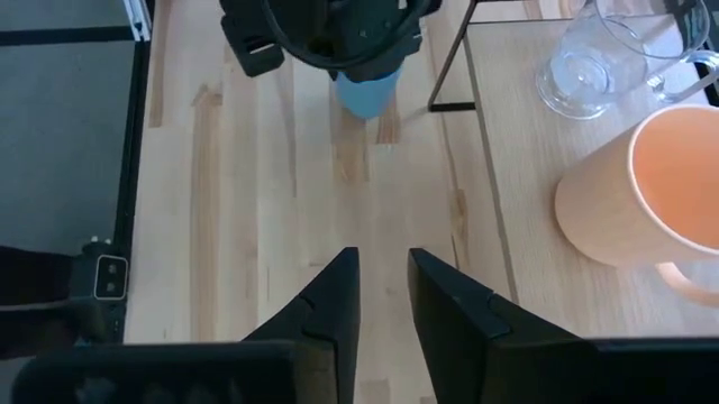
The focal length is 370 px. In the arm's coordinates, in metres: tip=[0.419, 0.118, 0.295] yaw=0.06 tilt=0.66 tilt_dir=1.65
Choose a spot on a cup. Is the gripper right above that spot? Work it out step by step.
Cup: at (637, 194)
Going straight down, the gripper lands at: (371, 299)
Error right in the picture ≈ 0.133 m
Error up in the picture ≈ 0.044 m
Picture right, in the arm's axes = (cos(yaw), sin(yaw)) = (cos(0.06), sin(0.06)) = (0.998, 0.060)
Picture up, in the arm's axes = (-sin(yaw), cos(yaw)) = (-0.060, 0.998)
Move = error right · picture right + error up · picture up = 0.133 · (0.998, 0.060) + 0.044 · (-0.060, 0.998) = (0.130, 0.052) m
New position = tip + move = (0.419, 0.118) + (0.130, 0.052) = (0.549, 0.170) m
Length of the move = √(0.130² + 0.052²) = 0.140 m
Lined up (within 0.02 m)? 0.140 ≥ 0.02, so no
